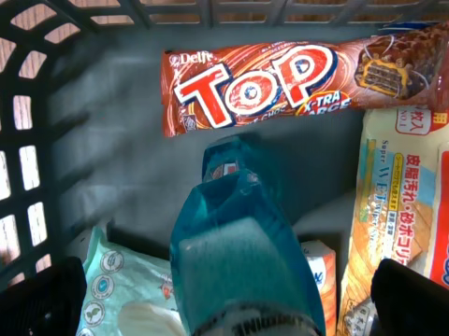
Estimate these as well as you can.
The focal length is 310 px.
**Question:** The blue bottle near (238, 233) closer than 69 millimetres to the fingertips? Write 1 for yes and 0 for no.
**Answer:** 1

